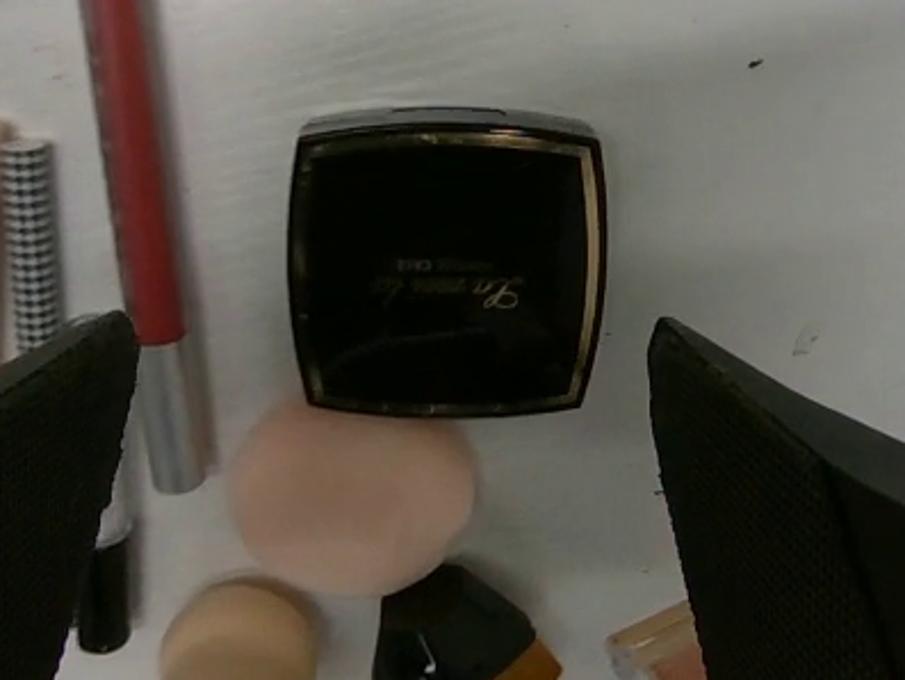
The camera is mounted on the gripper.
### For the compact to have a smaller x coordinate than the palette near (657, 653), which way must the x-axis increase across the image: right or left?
Right.

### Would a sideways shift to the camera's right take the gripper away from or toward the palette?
Toward.

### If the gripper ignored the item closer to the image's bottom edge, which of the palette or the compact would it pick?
The compact.

